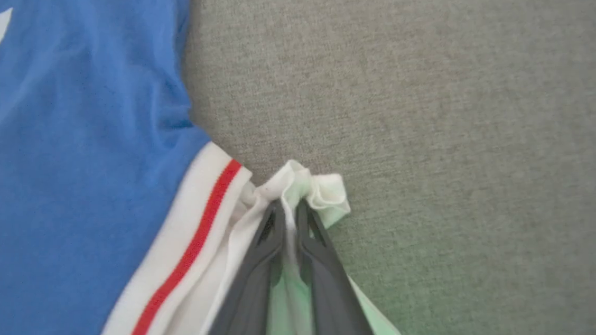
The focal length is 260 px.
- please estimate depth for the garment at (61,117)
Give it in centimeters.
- 10.4 cm
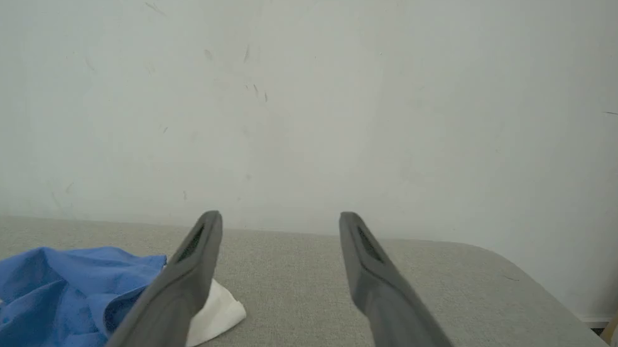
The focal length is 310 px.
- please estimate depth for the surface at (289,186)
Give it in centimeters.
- 59.6 cm
